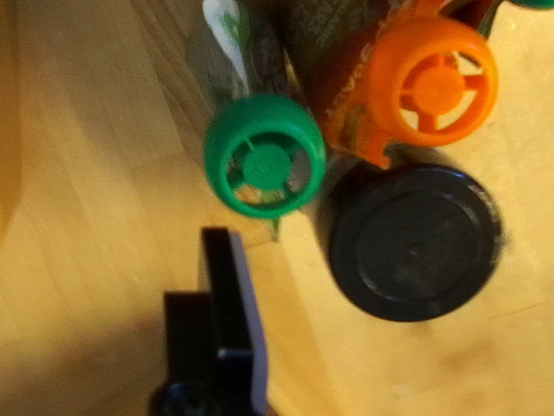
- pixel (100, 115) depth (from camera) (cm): 35.7
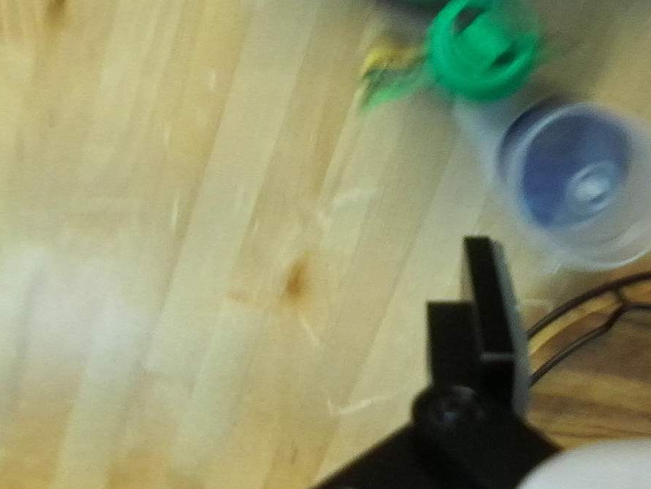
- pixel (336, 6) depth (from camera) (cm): 36.1
